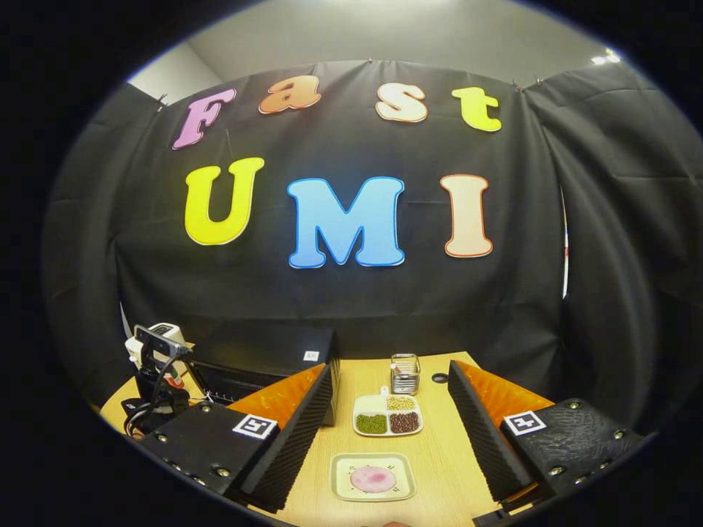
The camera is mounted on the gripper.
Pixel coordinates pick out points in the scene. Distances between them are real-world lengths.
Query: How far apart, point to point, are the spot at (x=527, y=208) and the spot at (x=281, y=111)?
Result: 97.8 centimeters
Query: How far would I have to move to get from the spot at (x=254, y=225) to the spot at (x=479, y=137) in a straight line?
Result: 85.8 centimeters
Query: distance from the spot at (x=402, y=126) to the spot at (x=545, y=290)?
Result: 84.7 centimeters
